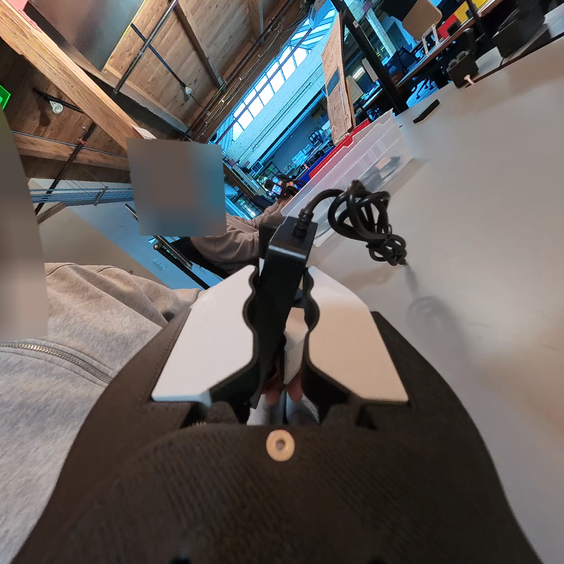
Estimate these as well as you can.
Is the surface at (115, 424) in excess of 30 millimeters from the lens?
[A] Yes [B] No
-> [A] Yes
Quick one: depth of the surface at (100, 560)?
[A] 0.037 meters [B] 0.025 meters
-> [A] 0.037 meters
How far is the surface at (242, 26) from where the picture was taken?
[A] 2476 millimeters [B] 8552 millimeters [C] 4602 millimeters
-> [C] 4602 millimeters
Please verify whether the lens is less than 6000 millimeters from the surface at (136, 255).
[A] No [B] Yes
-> [B] Yes
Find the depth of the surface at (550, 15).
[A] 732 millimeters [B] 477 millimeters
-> [B] 477 millimeters
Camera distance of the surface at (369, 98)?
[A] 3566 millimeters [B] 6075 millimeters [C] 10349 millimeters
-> [A] 3566 millimeters
